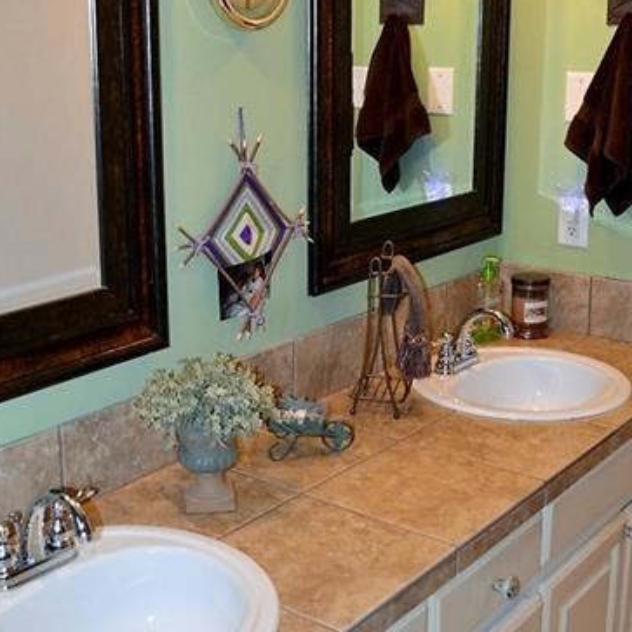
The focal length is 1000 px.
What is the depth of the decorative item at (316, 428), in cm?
183.8
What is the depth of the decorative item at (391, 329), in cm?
204.2
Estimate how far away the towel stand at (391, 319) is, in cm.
204.2
